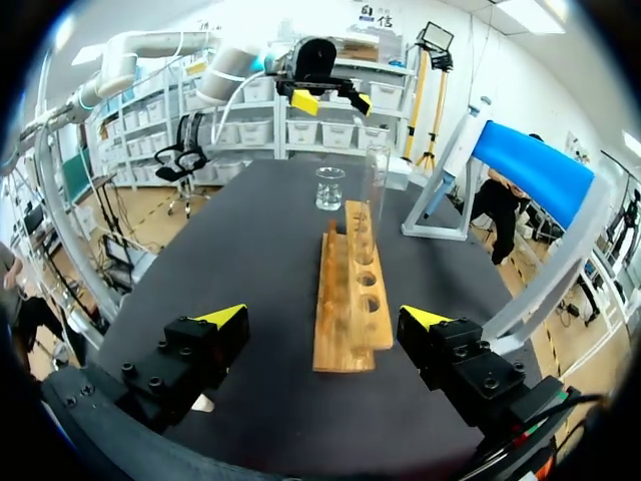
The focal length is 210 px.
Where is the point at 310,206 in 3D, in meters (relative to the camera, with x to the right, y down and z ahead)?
(-0.032, -0.063, 0.488)

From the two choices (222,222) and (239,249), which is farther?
(222,222)

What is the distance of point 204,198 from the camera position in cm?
201.4

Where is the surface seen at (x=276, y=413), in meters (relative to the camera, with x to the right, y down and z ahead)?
(-0.049, 0.183, 0.154)

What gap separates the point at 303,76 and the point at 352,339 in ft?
1.237

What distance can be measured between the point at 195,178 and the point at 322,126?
5.192 ft

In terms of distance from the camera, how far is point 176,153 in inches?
74.82

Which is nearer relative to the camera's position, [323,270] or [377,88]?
[323,270]

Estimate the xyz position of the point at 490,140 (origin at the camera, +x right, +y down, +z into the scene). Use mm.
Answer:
(234, -132, 208)

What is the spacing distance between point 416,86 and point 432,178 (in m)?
1.566

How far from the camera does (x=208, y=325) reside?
0.228 ft

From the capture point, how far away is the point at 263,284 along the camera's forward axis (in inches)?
11.75

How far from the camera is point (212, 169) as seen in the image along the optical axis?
202.9 centimetres

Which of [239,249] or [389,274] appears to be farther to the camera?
[239,249]

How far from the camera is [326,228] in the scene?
42.0 centimetres

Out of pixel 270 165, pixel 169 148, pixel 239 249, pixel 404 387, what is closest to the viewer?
pixel 404 387

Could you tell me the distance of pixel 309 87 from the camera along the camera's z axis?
0.899ft

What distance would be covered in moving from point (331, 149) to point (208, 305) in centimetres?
179.6

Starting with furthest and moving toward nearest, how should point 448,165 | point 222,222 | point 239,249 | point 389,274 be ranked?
point 222,222
point 239,249
point 389,274
point 448,165

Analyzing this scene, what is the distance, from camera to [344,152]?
5.985 ft

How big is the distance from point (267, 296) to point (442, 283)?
0.280 meters

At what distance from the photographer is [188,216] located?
1.720m

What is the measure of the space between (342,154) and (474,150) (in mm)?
1925
